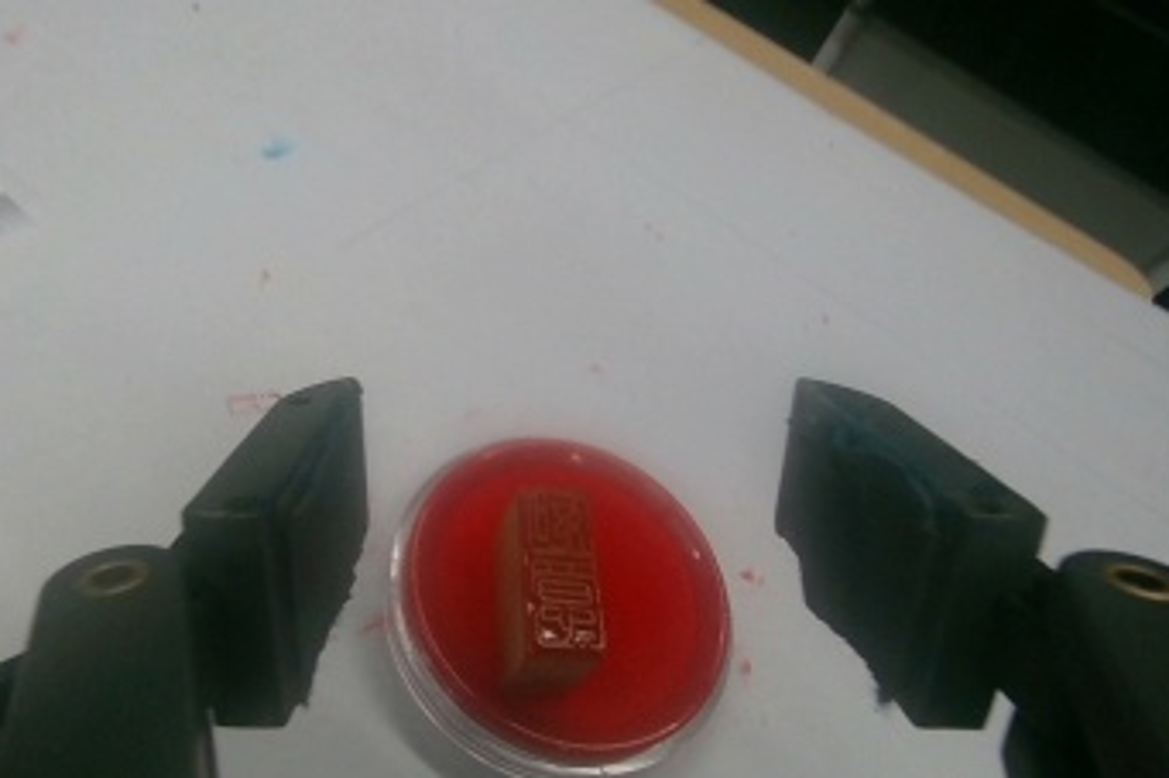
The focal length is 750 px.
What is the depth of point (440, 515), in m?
0.166
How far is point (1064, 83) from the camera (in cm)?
127.6
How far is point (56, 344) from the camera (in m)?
0.182
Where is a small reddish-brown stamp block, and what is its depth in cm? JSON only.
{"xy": [550, 601], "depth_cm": 13.8}
